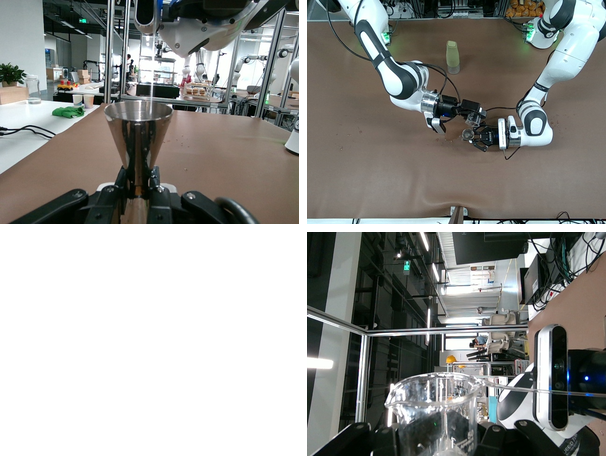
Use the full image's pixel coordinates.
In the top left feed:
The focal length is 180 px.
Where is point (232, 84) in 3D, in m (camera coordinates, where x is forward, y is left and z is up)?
(1.976, -0.889, 0.321)

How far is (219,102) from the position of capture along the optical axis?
1998mm

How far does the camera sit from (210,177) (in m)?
0.513

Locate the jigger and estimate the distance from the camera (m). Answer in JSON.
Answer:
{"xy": [138, 135], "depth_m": 0.111}

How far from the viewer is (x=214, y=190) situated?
1.480 feet

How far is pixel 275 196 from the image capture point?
1.468ft

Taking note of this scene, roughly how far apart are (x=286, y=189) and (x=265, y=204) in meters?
0.113

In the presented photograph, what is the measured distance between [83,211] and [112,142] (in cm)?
59.2

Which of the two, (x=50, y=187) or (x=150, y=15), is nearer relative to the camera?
(x=150, y=15)

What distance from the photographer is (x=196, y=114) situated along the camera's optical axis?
1.289 m

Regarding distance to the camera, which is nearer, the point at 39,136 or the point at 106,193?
the point at 106,193

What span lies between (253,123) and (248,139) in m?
0.379

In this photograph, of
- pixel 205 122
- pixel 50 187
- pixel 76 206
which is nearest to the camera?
pixel 76 206

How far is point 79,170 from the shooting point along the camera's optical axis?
0.485 metres

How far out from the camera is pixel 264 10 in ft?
0.806

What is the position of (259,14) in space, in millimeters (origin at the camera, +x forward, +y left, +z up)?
(249, -151, 138)

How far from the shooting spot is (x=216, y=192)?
44.3cm

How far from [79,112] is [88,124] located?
0.237m
